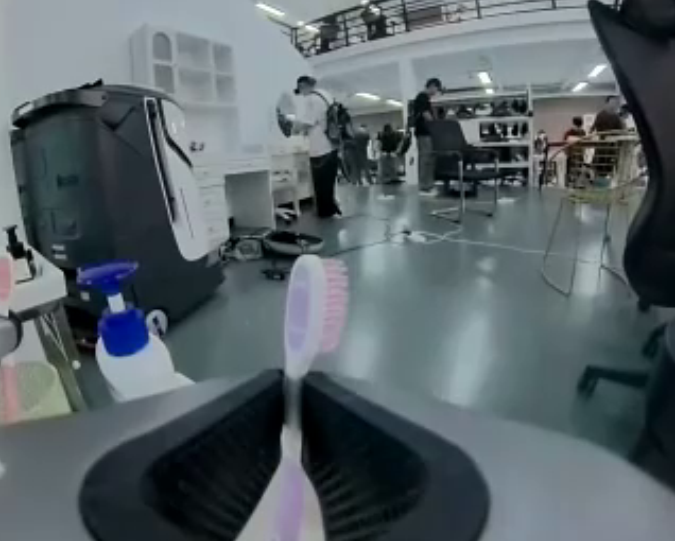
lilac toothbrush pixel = <308, 302>
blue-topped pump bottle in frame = Yes
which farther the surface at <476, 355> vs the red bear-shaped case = Red bear-shaped case not visible
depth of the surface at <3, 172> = 85 centimeters
